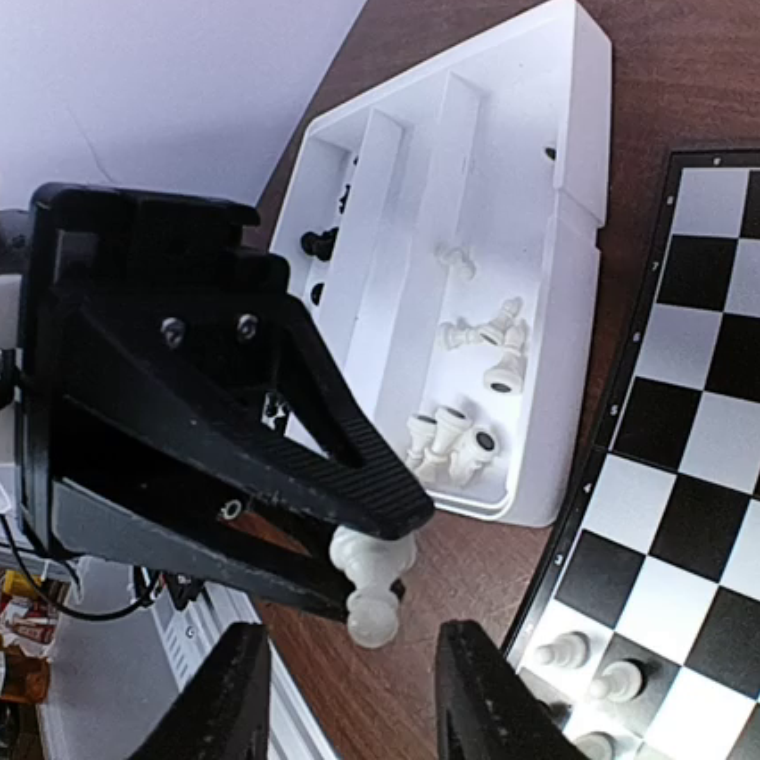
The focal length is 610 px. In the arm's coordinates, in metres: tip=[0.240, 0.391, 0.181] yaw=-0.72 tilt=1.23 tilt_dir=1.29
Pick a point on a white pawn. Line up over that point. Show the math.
White pawn: pixel (621, 680)
Going straight down, the gripper lands at: (685, 634)
Gap right in the image ≈ -0.025 m
Gap up in the image ≈ -0.011 m
Image right, in the arm's axes = (cos(yaw), sin(yaw)) = (cos(-0.72), sin(-0.72)) = (0.752, -0.659)
Image up, in the arm's axes = (-sin(yaw), cos(yaw)) = (0.659, 0.752)
Move = gap right × image right + gap up × image up = -0.025 × (0.752, -0.659) + (-0.011) × (0.659, 0.752) = (-0.026, 0.008) m
Goal = tip + move = (0.240, 0.391) + (-0.026, 0.008) = (0.214, 0.399) m
Length of the move = √((-0.026)² + 0.008²) = 0.027 m
Lined up before moving (within 0.02 m)? 0.027 ≥ 0.02, so no
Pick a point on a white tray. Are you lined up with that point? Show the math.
White tray: pixel (443, 163)
Going straight down, the gripper lands at: (685, 634)
Gap right in the image ≈ -0.064 m
Gap up in the image ≈ 0.282 m
Image right, in the arm's axes = (cos(yaw), sin(yaw)) = (cos(-0.72), sin(-0.72)) = (0.752, -0.659)
Image up, in the arm's axes = (-sin(yaw), cos(yaw)) = (0.659, 0.752)
Move = gap right × image right + gap up × image up = -0.064 × (0.752, -0.659) + 0.282 × (0.659, 0.752) = (0.138, 0.254) m
Goal = tip + move = (0.240, 0.391) + (0.138, 0.254) = (0.378, 0.645) m
Length of the move = √(0.138² + 0.254²) = 0.289 m
Lined up (within 0.02 m)? 0.289 ≥ 0.02, so no
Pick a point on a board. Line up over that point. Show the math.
Board: pixel (723, 555)
Going straight down, the gripper lands at: (685, 634)
Gap right in the image ≈ 0.020 m
Gap up in the image ≈ 0.024 m
Image right, in the arm's axes = (cos(yaw), sin(yaw)) = (cos(-0.72), sin(-0.72)) = (0.752, -0.659)
Image up, in the arm's axes = (-sin(yaw), cos(yaw)) = (0.659, 0.752)
Move = gap right × image right + gap up × image up = 0.020 × (0.752, -0.659) + 0.024 × (0.659, 0.752) = (0.031, 0.005) m
Goal = tip + move = (0.240, 0.391) + (0.031, 0.005) = (0.271, 0.396) m
Length of the move = √(0.031² + 0.005²) = 0.031 m
Lined up before moving (within 0.02 m)? 0.031 ≥ 0.02, so no
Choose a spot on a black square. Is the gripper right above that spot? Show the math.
Black square: pixel (751, 350)
Going straight down, the gripper lands at: (685, 634)
Gap right in the image ≈ 0.053 m
Gap up in the image ≈ 0.091 m
Image right, in the arm's axes = (cos(yaw), sin(yaw)) = (cos(-0.72), sin(-0.72)) = (0.752, -0.659)
Image up, in the arm's axes = (-sin(yaw), cos(yaw)) = (0.659, 0.752)
Move = gap right × image right + gap up × image up = 0.053 × (0.752, -0.659) + 0.091 × (0.659, 0.752) = (0.100, 0.034) m
Goal = tip + move = (0.240, 0.391) + (0.100, 0.034) = (0.340, 0.425) m
Length of the move = √(0.100² + 0.034²) = 0.106 m
Lined up (within 0.02 m)? 0.106 ≥ 0.02, so no
